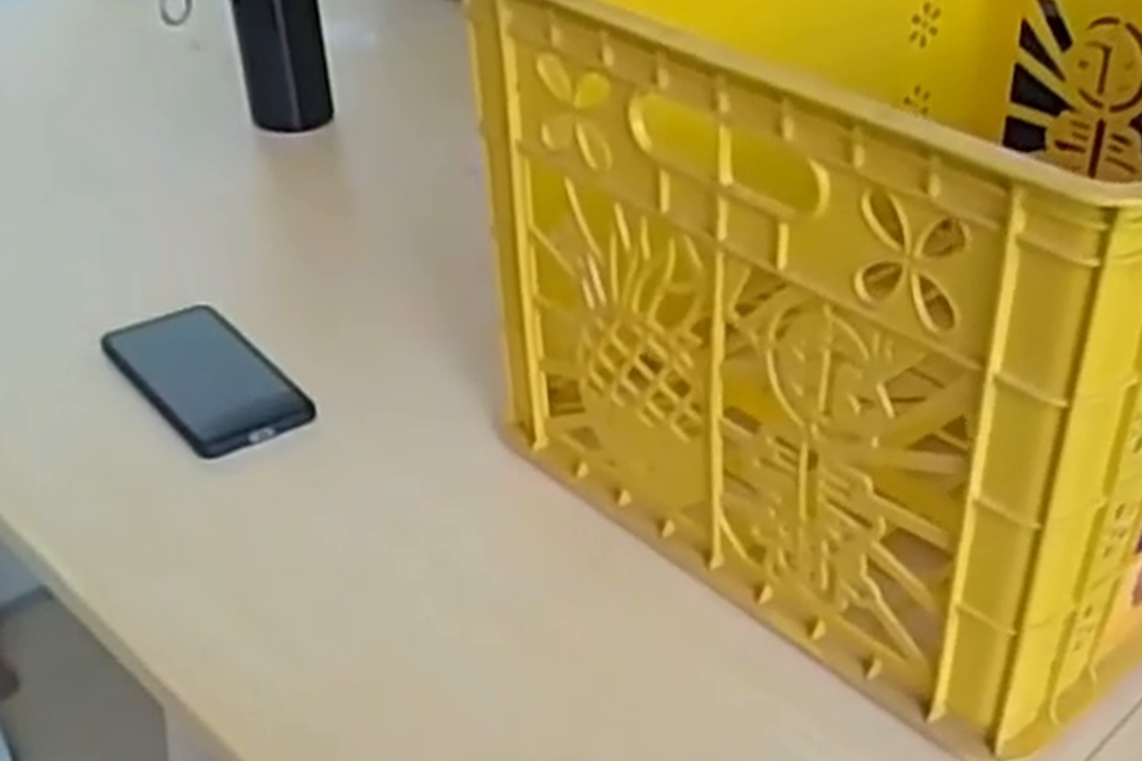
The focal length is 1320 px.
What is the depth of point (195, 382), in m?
0.819
